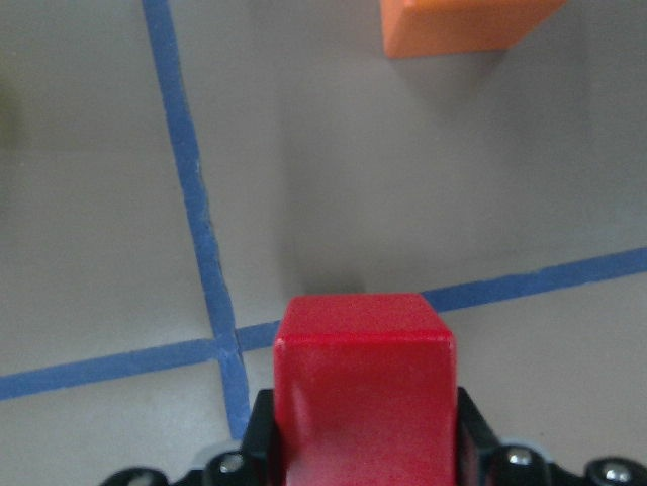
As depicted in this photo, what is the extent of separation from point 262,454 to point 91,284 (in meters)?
0.113

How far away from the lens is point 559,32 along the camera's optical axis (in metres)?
0.179

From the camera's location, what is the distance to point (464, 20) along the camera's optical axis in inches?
5.69

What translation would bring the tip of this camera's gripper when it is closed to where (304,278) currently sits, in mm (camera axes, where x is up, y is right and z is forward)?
(43, -20, 28)

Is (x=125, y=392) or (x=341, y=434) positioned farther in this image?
(x=125, y=392)

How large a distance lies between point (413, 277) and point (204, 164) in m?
0.094

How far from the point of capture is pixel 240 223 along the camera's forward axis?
0.186 metres

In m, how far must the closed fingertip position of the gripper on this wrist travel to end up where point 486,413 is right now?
0.065

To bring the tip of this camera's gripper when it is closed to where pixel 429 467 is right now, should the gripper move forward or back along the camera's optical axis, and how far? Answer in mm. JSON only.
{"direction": "back", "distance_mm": 34}

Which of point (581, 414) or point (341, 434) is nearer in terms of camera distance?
point (341, 434)

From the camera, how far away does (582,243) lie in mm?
187

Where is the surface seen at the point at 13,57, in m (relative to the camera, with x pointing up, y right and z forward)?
(0.072, -0.121, 0.180)

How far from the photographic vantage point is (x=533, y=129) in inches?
7.18

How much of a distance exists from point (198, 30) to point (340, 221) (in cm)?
9.1

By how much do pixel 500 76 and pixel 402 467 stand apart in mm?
143

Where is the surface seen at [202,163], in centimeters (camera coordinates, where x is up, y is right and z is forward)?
(3.1, -4.8, 18.4)

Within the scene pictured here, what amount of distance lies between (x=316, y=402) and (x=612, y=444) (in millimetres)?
147

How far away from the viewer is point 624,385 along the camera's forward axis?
0.631 ft

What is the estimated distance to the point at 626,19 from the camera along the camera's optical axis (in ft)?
0.584

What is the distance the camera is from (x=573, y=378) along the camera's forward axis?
192mm

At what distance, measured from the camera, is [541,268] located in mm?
188

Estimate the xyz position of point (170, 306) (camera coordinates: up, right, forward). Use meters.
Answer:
(-0.025, -0.063, 0.189)

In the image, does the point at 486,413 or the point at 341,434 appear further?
the point at 486,413

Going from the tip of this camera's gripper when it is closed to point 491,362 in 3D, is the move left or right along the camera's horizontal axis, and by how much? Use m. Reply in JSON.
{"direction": "right", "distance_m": 0.056}

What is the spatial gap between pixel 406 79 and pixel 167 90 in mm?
92
